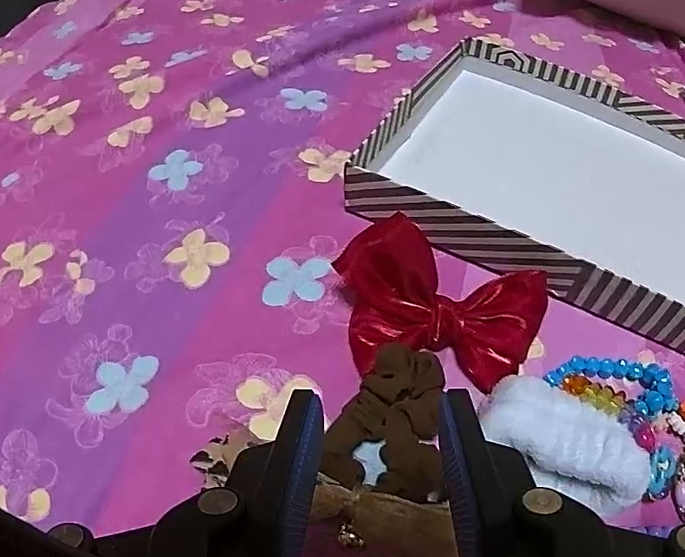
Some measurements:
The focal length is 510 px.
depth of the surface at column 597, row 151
~37.5 centimeters
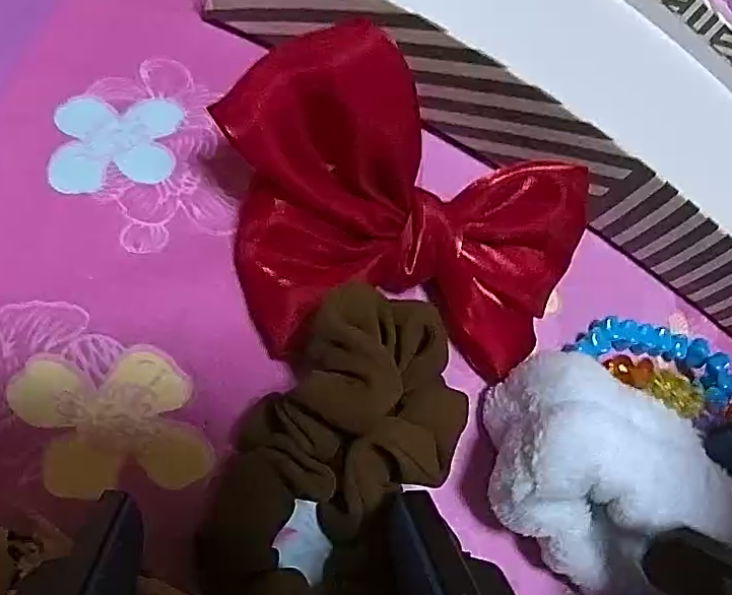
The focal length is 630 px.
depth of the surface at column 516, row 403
~15.2 centimeters
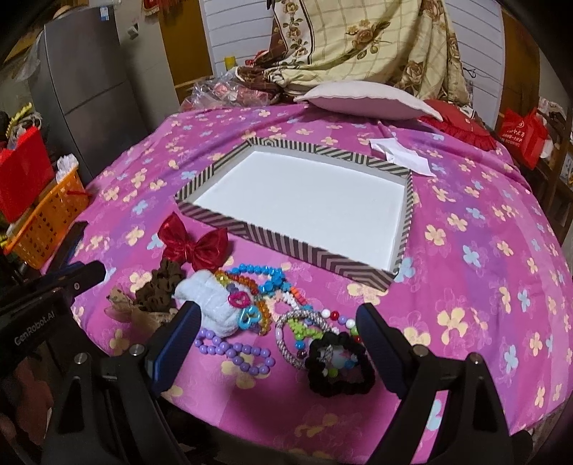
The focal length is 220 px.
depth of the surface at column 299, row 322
~20.0 centimeters
